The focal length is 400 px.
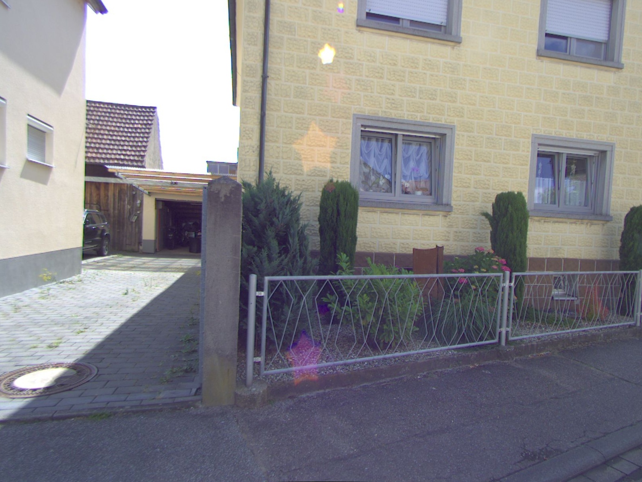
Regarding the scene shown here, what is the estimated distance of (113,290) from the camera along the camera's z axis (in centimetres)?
765

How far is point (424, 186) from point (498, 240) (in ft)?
5.53

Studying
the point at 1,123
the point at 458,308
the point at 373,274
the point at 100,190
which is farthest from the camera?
the point at 100,190

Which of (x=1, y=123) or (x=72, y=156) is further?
(x=72, y=156)

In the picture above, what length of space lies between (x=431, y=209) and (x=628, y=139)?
4580mm

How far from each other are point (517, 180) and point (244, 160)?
16.5 ft

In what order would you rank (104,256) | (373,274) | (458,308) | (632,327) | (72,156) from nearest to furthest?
(373,274) < (458,308) < (632,327) < (72,156) < (104,256)

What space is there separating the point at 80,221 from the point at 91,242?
568cm

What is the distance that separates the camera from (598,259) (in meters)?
7.82

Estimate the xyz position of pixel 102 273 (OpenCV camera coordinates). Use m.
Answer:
(-5.48, 0.79, 10.00)

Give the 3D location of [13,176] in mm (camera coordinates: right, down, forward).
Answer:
(-5522, -1107, 7160)

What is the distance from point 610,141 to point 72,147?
11974 mm

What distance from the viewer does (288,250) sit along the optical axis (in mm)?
4111

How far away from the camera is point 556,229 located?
7638 mm

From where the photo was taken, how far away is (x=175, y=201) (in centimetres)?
2420

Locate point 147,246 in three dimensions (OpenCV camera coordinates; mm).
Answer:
(-8467, 249, 19451)

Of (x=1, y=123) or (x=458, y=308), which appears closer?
(x=458, y=308)

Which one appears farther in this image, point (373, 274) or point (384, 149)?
point (384, 149)

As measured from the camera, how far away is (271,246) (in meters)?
3.84

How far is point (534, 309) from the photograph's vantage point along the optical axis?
6837 millimetres

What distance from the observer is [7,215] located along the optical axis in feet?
23.2

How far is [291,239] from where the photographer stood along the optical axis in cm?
410

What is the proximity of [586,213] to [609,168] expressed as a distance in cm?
103
